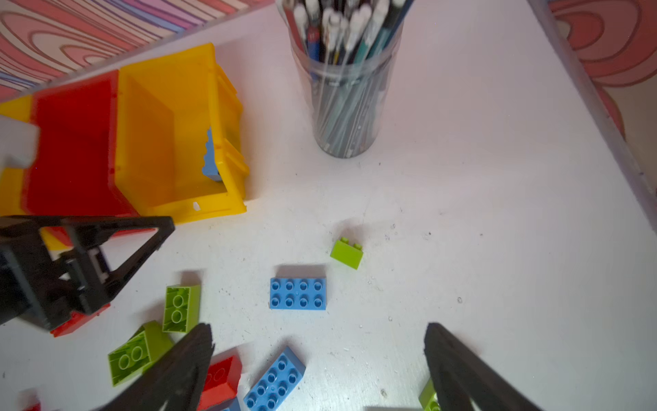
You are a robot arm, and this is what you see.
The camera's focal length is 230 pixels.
### If a marble started at the yellow container @ <176, 91> and rolled straight toward the left edge of the photo, would it cross the photo's centre line?
no

### To set a cup down right next to the yellow container @ <176, 91>, which side of the image should it go on, right or left?
left

